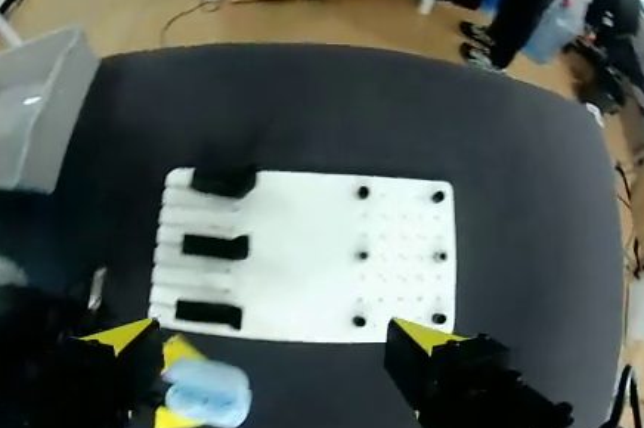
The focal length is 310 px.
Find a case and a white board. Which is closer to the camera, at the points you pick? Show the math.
Case: pixel (207, 393), depth ~ 14.8 cm
White board: pixel (319, 257), depth ~ 28.2 cm
Depths: 14.8 < 28.2
Closer to the camera: case
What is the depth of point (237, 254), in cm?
25.6
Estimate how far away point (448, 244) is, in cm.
27.6
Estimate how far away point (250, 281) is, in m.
0.280
